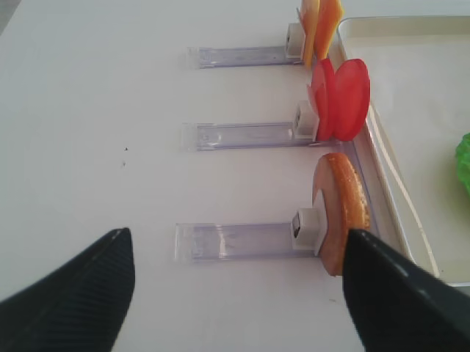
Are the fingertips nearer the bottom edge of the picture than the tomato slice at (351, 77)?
Yes.
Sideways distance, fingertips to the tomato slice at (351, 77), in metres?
Right: 0.113 metres.
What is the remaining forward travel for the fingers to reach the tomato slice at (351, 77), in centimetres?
25.0 centimetres.
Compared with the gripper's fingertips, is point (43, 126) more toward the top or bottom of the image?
Top.
